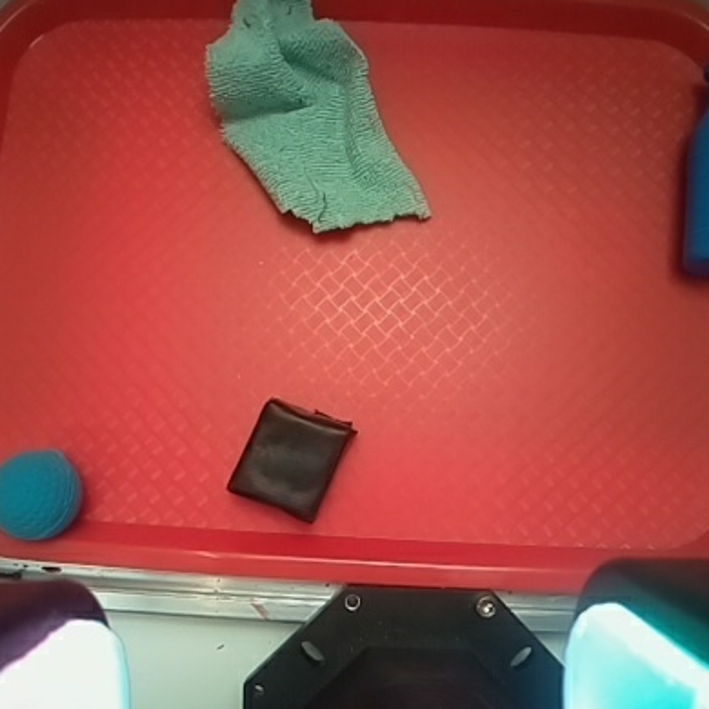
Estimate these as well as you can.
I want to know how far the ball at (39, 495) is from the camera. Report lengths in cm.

26.8 cm

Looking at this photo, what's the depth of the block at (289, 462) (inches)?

11.0 in

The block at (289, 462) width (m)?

0.042 m

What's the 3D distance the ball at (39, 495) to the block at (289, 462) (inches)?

4.5 in

